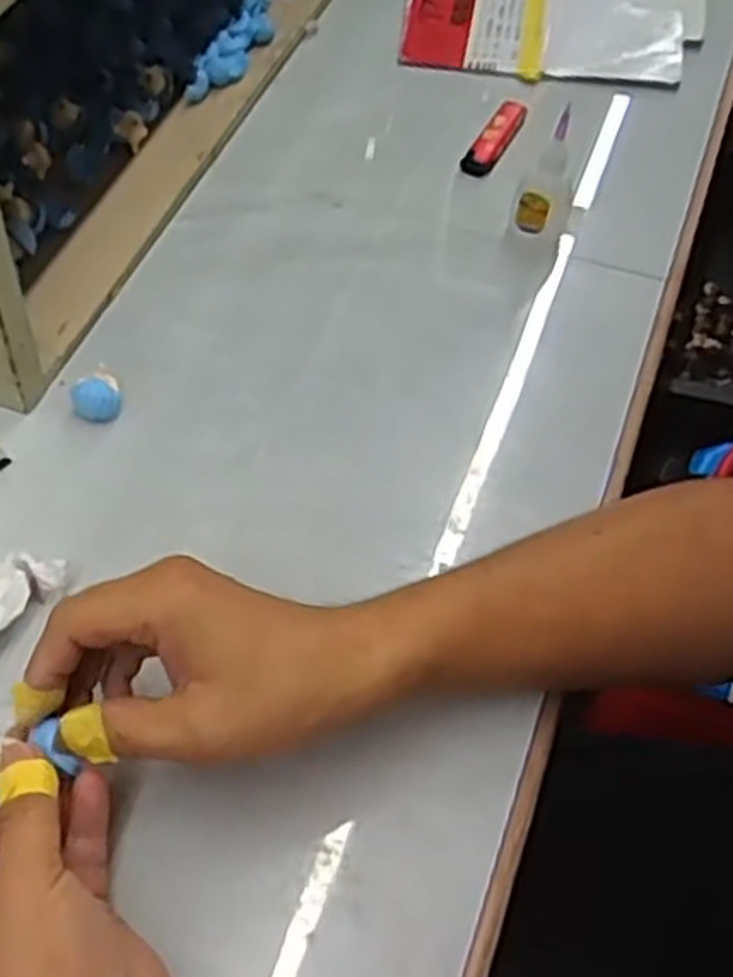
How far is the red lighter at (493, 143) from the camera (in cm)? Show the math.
Edge pixels: (520, 102), (468, 176)
Actual size ≈ 6.3 cm
Size in pixels = √((520 - 468)² + (176 - 102)²) = 90 px
Focal length ≈ 1030 px
Distance = focal length · actual size / size in pixels = 1030 · 6.3 / 90 = 72.1 cm
